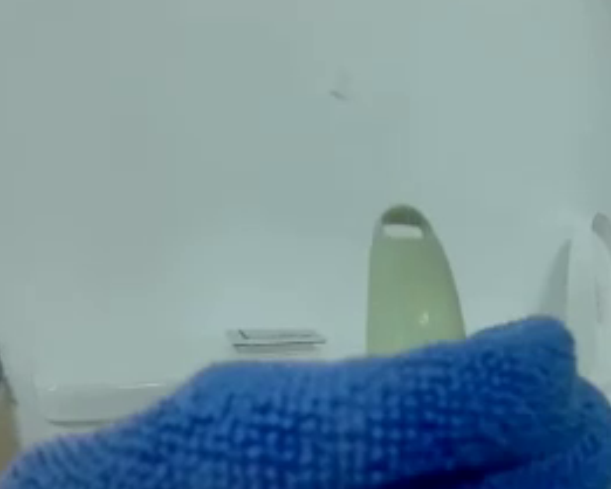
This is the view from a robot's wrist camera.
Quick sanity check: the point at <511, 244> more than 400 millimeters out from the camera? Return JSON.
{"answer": true}

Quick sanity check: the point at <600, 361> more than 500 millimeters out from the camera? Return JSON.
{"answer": true}

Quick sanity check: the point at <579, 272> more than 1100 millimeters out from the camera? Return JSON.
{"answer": false}

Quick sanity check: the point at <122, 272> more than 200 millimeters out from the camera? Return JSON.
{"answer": true}

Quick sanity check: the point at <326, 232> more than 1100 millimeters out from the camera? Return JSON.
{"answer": false}

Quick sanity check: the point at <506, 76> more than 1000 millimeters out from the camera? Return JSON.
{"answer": false}

